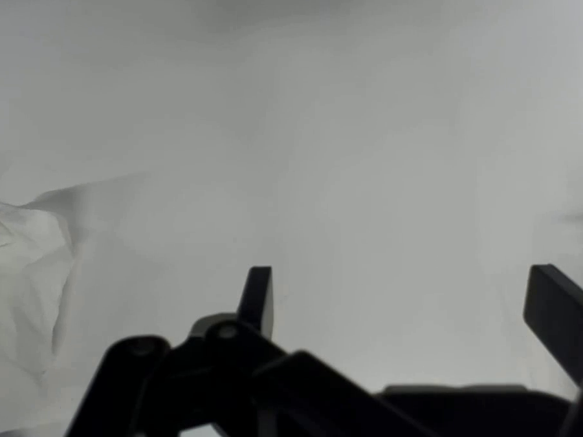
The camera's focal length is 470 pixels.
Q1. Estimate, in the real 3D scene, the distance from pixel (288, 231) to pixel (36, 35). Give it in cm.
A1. Approximately 22.9 centimetres

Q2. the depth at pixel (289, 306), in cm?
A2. Approximately 34.5 centimetres

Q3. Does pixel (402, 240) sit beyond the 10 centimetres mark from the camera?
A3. Yep

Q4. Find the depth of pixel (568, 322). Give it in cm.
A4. Approximately 13.1 centimetres

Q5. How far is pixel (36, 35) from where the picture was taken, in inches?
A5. Approximately 13.8 inches

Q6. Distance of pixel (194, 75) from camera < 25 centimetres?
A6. Nope

